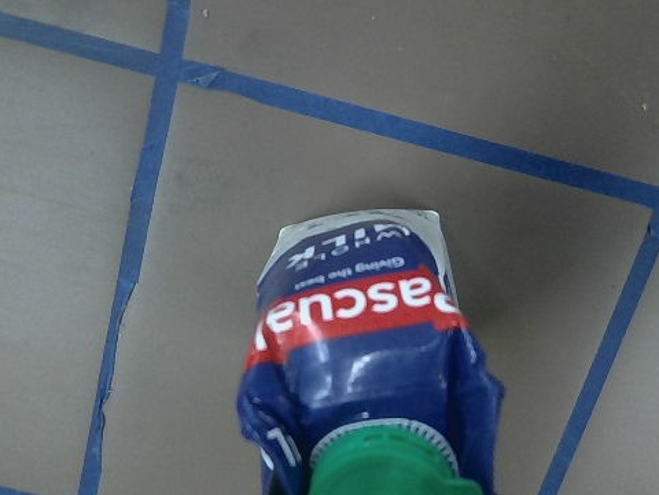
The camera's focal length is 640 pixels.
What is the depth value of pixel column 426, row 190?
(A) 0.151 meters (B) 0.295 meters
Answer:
B
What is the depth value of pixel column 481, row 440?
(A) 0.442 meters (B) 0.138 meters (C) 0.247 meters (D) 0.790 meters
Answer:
B
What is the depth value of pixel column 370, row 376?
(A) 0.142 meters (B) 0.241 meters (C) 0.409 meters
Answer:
A
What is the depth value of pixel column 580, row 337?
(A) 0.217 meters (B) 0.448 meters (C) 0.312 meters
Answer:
C
